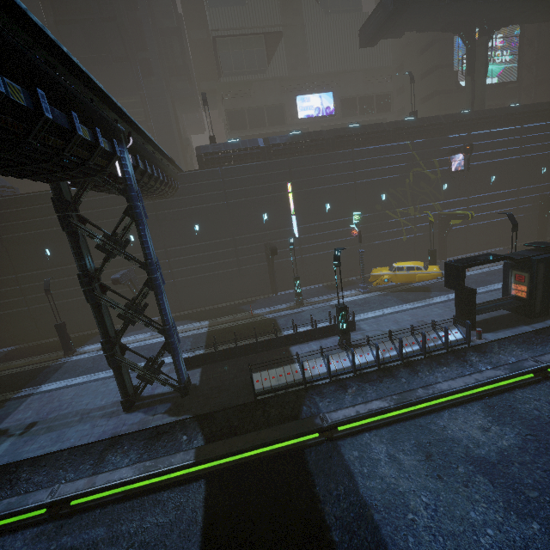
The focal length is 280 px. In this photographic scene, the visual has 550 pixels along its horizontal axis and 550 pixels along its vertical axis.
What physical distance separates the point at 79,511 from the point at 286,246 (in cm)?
2111

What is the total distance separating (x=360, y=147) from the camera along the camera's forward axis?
25.4 meters

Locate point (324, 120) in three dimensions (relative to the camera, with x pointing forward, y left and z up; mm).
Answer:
(38281, -6879, 21473)

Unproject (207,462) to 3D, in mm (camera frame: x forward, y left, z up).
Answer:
(10375, 2545, -7084)

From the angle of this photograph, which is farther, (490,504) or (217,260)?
(217,260)

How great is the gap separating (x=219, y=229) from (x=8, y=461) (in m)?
18.7

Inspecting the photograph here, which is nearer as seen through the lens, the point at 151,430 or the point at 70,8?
the point at 151,430

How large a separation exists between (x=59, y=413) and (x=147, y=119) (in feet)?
111

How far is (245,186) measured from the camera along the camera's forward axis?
24.1 metres

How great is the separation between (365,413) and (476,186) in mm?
28186

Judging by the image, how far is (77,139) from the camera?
7227 mm

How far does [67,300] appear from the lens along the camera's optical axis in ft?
77.4

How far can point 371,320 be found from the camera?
1791cm

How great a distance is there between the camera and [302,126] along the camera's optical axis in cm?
3803

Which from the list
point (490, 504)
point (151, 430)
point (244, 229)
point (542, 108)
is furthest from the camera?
point (542, 108)

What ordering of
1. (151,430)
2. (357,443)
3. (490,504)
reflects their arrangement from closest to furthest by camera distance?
(490,504)
(357,443)
(151,430)

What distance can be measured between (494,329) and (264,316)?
1419 cm

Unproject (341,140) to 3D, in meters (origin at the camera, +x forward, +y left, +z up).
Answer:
(25.25, -6.12, 12.35)

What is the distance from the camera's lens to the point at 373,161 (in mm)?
25484

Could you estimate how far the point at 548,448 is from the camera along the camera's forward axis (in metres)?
9.21

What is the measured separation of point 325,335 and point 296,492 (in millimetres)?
8603

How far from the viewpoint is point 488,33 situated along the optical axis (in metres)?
28.4
